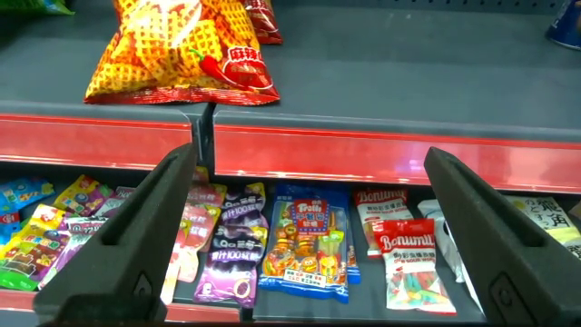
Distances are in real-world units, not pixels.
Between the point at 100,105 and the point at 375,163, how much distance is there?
196 millimetres

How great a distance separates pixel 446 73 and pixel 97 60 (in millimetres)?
308

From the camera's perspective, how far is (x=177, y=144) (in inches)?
8.29

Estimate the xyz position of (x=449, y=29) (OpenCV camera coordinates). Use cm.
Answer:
(18.3, -16.1, 33.6)

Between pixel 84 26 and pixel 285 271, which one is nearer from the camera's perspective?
pixel 84 26

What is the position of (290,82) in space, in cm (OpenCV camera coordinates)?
(0.2, -7.3, 24.4)

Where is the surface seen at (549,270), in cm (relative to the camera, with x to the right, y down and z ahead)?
(6.1, 2.3, 7.0)

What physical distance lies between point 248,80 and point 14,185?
668 mm

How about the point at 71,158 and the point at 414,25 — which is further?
the point at 414,25

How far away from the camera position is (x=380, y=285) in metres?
0.48

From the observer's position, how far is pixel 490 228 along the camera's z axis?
0.278 ft

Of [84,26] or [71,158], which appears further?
[84,26]

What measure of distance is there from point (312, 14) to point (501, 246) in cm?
35.0

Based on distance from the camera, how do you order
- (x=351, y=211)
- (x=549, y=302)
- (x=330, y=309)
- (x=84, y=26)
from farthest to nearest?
(x=351, y=211)
(x=330, y=309)
(x=84, y=26)
(x=549, y=302)

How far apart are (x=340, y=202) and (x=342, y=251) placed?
0.10 metres

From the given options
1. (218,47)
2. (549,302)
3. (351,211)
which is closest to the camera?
(549,302)

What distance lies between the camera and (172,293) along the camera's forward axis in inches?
18.58

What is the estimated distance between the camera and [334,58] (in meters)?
0.28

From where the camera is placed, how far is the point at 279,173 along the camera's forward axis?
0.688 feet

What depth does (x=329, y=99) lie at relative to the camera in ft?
0.74

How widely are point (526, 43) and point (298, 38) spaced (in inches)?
9.57

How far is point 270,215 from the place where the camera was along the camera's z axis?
0.56m

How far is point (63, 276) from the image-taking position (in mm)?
66
